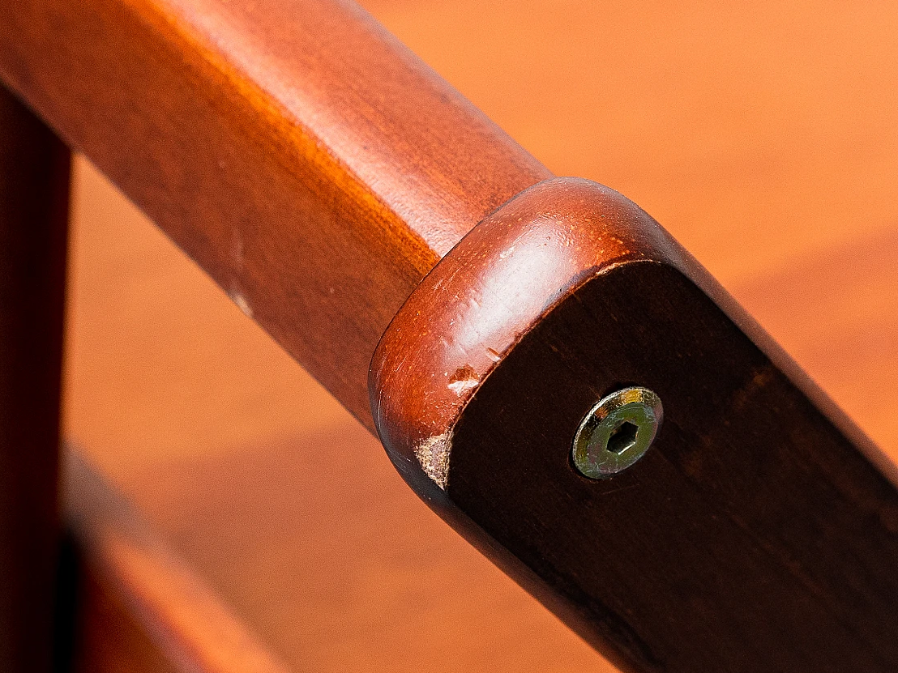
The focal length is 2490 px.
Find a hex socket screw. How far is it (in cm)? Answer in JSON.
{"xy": [617, 432], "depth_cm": 33.1}
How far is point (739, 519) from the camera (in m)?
0.356
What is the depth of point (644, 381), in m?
0.327
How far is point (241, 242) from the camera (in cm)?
37.5
